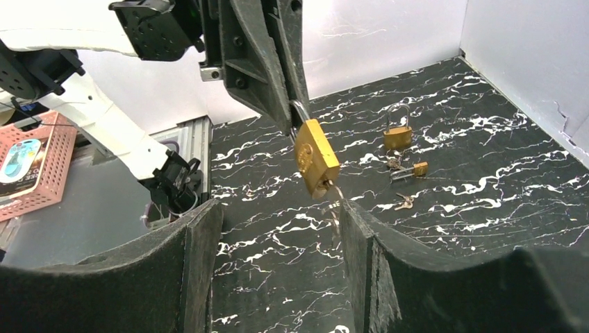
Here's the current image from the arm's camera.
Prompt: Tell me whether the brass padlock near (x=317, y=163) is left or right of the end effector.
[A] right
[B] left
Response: A

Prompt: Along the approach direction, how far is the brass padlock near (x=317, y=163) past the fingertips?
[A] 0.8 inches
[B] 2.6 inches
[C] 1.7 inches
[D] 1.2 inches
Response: A

